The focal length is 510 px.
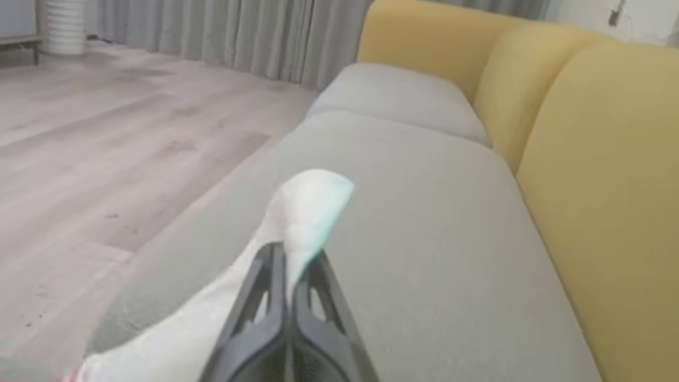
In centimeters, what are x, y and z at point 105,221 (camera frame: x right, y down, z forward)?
(-63.3, 8.3, 132.2)

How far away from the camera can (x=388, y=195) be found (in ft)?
2.907

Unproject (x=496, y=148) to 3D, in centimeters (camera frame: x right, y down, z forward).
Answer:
(46.9, -12.4, 160.7)

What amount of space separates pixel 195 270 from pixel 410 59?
229.4 centimetres

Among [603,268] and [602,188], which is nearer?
[603,268]

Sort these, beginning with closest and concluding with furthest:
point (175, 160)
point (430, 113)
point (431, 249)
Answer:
point (431, 249) → point (430, 113) → point (175, 160)

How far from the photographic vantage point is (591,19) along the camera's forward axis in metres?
2.247

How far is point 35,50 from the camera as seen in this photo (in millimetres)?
2751

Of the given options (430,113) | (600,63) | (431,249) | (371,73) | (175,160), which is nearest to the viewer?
(431,249)

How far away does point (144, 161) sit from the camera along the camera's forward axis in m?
1.770

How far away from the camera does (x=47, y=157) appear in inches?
64.13

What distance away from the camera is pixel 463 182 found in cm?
106.5

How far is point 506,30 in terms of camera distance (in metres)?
2.469

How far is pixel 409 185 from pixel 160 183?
38.41 inches

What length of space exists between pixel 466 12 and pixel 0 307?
2357mm

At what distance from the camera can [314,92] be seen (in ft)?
11.241

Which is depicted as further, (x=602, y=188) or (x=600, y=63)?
(x=600, y=63)

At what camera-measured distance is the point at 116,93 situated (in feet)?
8.180

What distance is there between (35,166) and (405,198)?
4.177ft

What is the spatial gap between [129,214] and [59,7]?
2.111 meters

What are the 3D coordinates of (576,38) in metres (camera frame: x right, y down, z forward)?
(0.643, -0.413, 1.482)

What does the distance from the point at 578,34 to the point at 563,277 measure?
893 mm

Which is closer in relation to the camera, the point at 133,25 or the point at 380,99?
the point at 380,99
